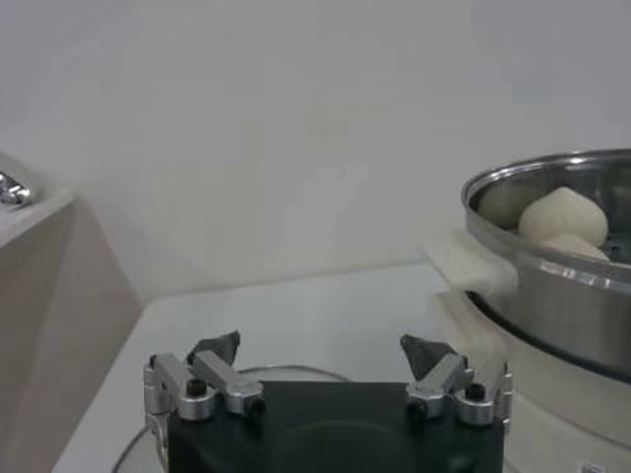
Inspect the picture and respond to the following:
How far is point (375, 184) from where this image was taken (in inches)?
26.23

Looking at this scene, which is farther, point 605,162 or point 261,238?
point 261,238

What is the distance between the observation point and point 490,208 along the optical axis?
1.341 feet

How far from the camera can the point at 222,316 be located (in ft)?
2.09

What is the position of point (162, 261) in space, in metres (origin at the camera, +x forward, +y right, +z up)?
(0.704, -0.257, -0.042)

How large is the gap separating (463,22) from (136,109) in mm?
473

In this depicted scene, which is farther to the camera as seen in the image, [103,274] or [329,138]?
[103,274]

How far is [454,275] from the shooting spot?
0.978 ft

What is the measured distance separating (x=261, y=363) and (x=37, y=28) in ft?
1.76

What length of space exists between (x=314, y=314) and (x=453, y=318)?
286mm

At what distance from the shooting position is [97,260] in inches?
27.58

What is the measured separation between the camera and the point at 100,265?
70.4 centimetres

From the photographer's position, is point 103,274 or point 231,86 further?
point 103,274

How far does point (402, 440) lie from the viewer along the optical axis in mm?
131

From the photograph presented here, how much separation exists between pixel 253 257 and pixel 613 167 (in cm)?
50.2

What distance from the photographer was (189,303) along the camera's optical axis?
682 millimetres

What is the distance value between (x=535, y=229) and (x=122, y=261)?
61.2 centimetres

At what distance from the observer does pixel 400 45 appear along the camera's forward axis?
0.58 m

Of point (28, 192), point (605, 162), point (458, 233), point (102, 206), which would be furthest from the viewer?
point (102, 206)

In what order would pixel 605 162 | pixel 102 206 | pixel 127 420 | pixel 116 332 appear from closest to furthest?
pixel 605 162
pixel 127 420
pixel 102 206
pixel 116 332

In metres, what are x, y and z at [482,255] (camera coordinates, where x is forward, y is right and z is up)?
(0.308, 0.121, -0.014)

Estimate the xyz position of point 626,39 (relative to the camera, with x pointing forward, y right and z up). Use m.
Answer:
(0.593, 0.434, 0.275)

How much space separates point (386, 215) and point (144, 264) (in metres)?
0.41
